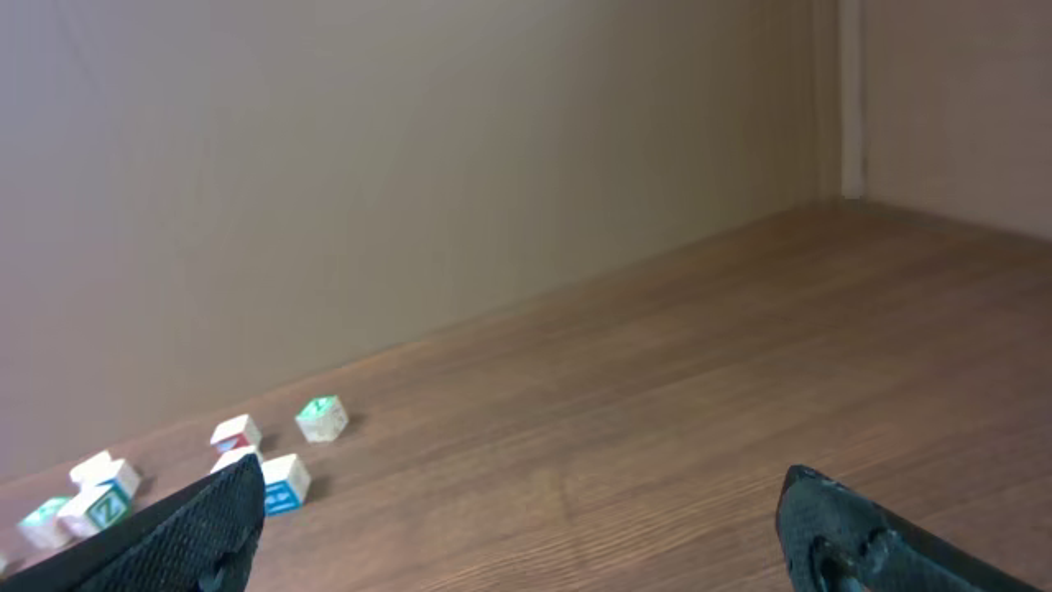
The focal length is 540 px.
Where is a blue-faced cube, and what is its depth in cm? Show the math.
Pixel: (286, 476)
Edges: (284, 456), (289, 510)
Size in the image = √((289 - 284)² + (510 - 456)²) = 54 px
Actual size ≈ 4.1 cm
Depth = focal length × actual size / size in the image = 540 × 4.1 / 54 = 41.0 cm
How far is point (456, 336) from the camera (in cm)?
61.4
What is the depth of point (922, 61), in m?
0.545
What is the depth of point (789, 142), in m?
0.642
